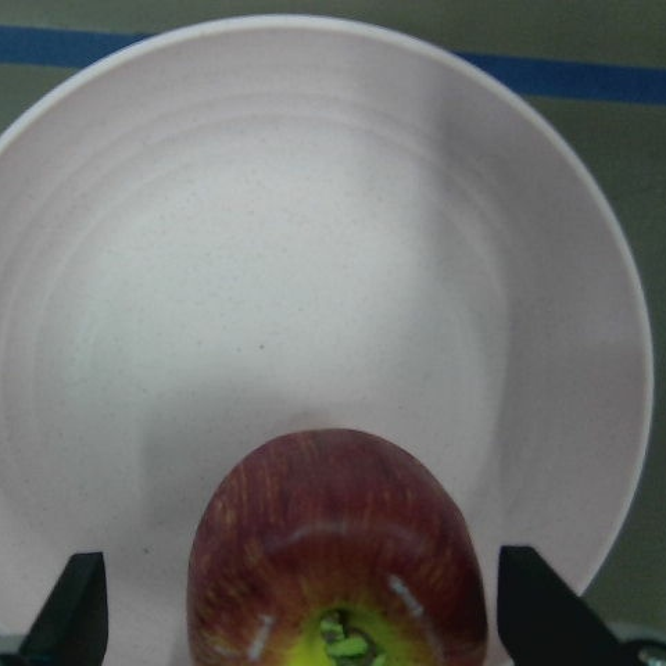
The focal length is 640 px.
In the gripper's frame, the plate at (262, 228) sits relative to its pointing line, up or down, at nine centimetres up.
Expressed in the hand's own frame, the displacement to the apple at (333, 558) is one centimetre to the right, two centimetres up and three centimetres back.
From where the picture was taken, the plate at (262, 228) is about eighteen centimetres away.
